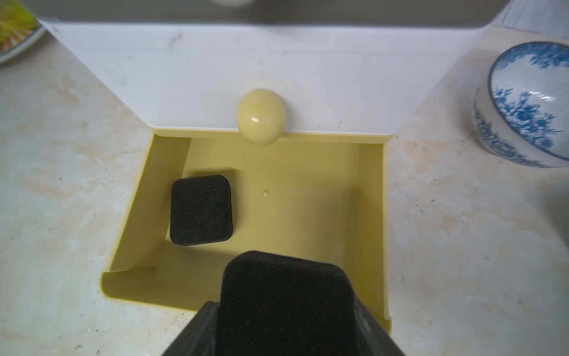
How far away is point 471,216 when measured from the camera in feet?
0.66

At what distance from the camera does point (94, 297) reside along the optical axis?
19.0 centimetres

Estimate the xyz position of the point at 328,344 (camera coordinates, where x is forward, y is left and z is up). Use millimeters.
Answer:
(67, -16, -49)

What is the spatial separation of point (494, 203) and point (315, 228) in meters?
0.19

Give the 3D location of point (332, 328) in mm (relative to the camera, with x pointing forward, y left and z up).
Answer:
(68, -17, -44)

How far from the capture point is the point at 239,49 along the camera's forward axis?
0.09 m

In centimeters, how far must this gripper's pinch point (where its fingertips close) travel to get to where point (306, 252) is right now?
10.1

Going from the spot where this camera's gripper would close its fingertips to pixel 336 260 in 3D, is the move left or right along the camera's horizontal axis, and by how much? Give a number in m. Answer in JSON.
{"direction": "right", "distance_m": 0.052}

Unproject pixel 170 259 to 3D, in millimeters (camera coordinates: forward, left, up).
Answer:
(196, 109, -65)

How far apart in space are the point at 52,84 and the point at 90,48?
275 millimetres

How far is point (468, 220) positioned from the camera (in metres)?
0.20

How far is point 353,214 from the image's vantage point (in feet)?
0.66

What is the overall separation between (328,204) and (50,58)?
1.336 ft

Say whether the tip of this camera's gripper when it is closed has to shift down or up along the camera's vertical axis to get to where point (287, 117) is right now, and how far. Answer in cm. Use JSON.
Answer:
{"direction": "up", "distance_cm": 9.4}

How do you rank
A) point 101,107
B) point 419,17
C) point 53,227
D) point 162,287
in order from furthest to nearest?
point 101,107 > point 53,227 > point 162,287 > point 419,17

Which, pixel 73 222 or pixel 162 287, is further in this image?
pixel 73 222

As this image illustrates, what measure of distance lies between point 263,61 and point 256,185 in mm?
131

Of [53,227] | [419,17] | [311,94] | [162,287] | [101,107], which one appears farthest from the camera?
[101,107]

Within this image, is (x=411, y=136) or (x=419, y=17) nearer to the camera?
(x=419, y=17)

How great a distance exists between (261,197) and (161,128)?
0.344 feet

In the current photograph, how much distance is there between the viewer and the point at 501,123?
169 mm

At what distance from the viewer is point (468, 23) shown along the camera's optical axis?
73 millimetres

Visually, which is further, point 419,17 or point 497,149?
point 497,149

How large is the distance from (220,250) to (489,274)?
257mm

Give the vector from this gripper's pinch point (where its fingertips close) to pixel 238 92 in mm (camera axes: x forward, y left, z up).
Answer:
(17, 25, 101)

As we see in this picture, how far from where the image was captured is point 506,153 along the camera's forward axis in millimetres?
182

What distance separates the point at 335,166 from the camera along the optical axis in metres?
0.21
